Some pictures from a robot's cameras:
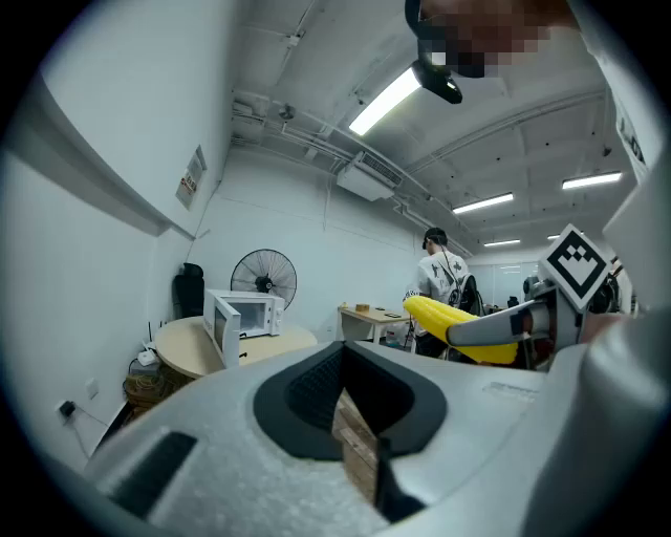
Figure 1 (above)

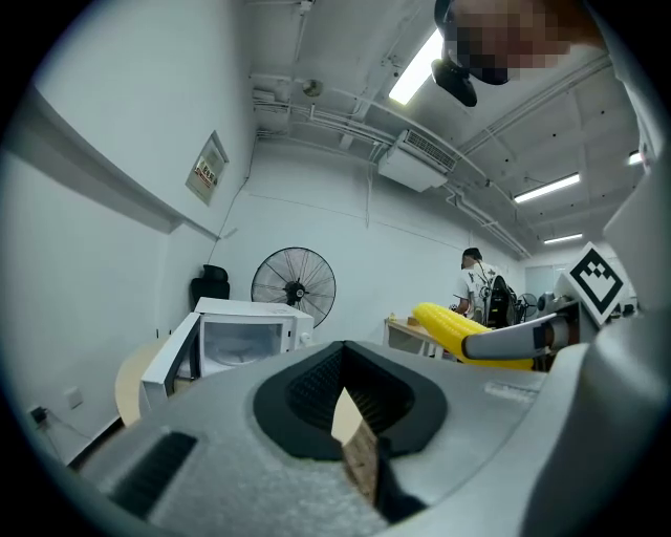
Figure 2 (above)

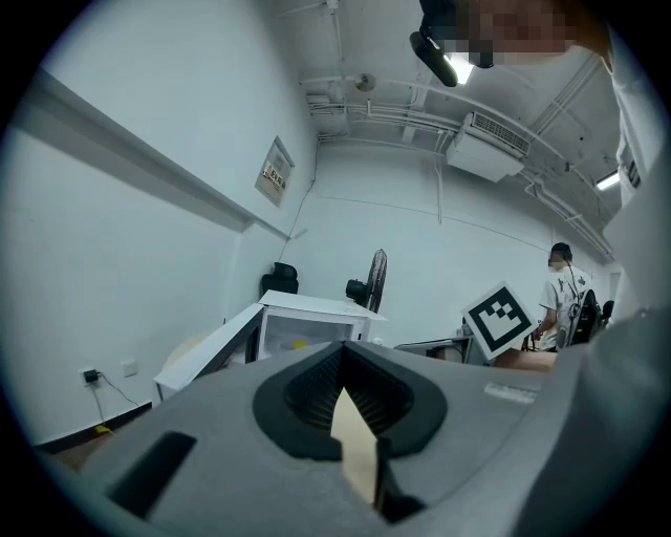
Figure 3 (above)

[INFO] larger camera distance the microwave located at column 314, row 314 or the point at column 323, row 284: the point at column 323, row 284
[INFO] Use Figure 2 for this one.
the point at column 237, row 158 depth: 4.7 ft
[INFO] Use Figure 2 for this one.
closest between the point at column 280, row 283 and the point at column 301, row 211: the point at column 280, row 283
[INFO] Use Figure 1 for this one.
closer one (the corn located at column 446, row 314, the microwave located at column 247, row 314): the corn
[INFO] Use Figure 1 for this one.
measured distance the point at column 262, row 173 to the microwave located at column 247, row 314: 6.9 ft
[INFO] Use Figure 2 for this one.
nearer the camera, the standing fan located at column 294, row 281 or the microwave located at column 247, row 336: the microwave
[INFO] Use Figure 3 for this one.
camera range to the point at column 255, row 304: 1.3 ft
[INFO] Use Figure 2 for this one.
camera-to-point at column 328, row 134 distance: 6.5 ft
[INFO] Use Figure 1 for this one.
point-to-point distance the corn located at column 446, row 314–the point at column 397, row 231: 12.4 ft
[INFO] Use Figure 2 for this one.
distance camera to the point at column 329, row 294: 5.0 ft
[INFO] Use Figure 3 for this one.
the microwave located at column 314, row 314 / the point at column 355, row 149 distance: 7.8 ft
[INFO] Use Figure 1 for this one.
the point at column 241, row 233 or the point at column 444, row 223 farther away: the point at column 444, row 223
